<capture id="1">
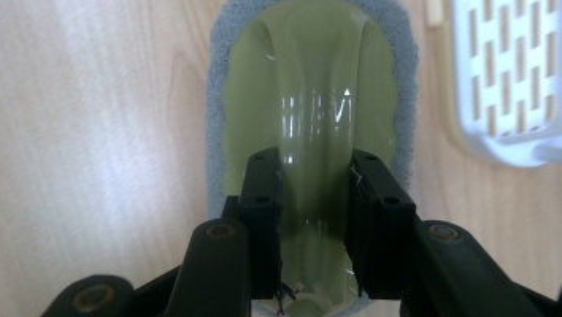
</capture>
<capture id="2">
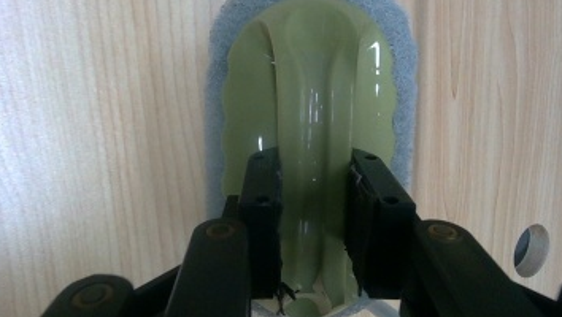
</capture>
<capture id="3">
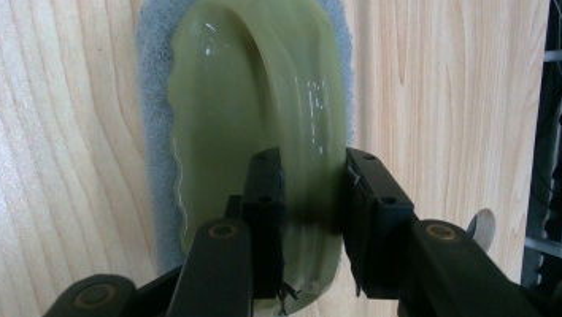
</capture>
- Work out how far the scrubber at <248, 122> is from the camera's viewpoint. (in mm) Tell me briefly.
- Around 108 millimeters.
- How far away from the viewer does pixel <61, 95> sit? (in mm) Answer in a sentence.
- Pixel <61, 95> sits about 124 millimeters away.
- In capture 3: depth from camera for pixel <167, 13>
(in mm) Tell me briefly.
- About 123 millimeters.
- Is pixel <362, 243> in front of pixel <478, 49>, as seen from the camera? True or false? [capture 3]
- true
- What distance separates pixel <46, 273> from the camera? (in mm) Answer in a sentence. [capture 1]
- It's 164 millimeters away.
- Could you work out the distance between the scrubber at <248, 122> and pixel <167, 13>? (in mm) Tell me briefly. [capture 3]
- 53 millimeters or so.
